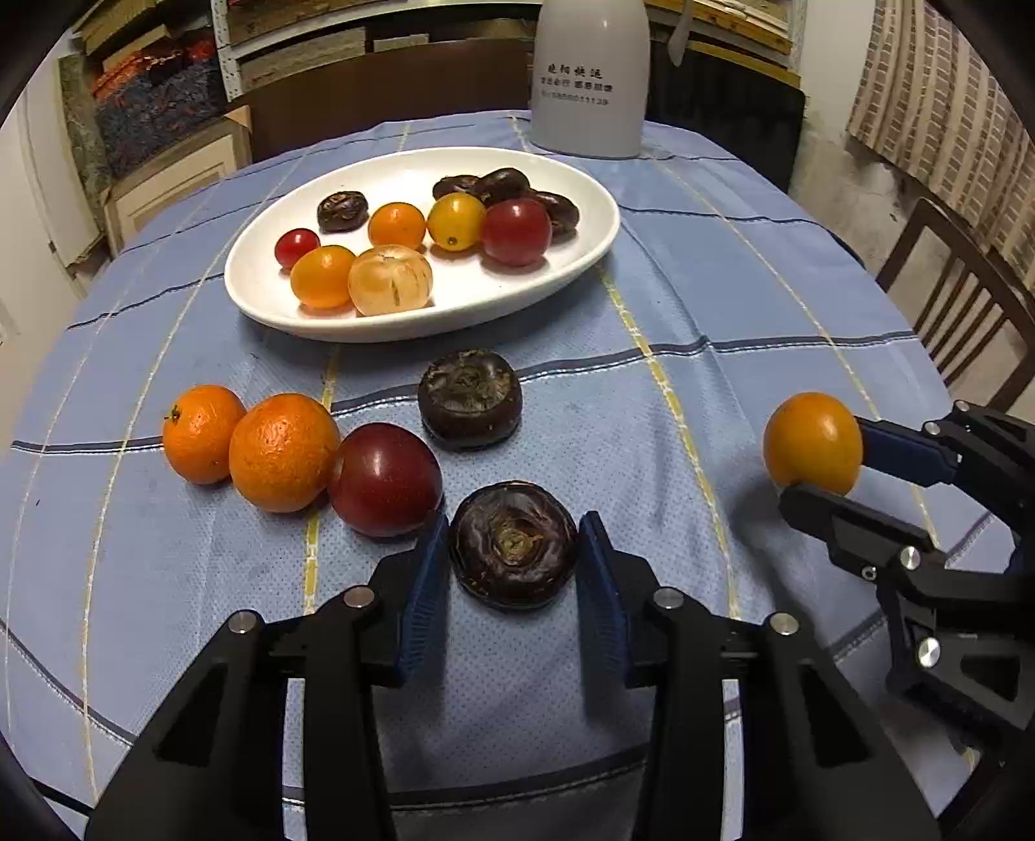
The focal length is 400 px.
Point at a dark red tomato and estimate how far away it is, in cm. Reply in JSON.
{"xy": [384, 480], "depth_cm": 11.7}
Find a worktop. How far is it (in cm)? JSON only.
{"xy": [743, 310], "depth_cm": 21.3}
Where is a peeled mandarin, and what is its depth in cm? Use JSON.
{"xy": [389, 279], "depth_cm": 16.1}
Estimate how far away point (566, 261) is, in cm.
21.6
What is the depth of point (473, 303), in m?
0.151
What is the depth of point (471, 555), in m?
0.114
